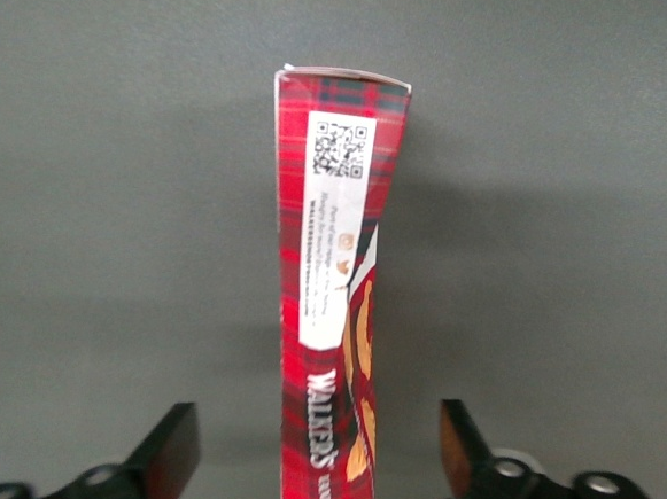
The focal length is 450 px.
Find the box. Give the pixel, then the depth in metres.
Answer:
(331, 305), 0.141 metres

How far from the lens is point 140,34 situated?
0.22m

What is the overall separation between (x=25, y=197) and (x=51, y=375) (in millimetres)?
112

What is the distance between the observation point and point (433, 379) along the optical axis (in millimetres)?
272

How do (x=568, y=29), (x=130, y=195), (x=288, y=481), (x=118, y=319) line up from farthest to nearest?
(x=118, y=319)
(x=130, y=195)
(x=568, y=29)
(x=288, y=481)

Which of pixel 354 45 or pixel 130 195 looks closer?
pixel 354 45

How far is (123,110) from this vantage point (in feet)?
0.76

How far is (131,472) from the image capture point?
0.11m

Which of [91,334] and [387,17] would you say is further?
[91,334]

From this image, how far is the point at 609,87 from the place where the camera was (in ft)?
0.73

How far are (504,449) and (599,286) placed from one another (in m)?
0.12

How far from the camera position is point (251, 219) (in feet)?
0.81

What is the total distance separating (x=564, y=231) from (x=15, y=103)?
297 mm

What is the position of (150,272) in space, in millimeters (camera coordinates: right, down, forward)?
(-104, 13, 257)

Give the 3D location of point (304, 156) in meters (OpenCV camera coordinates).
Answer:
(-0.008, -0.026, 0.129)

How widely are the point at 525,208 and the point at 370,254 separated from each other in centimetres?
10.7

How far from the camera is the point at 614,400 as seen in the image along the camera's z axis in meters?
0.27

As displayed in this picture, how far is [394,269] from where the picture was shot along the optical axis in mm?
252
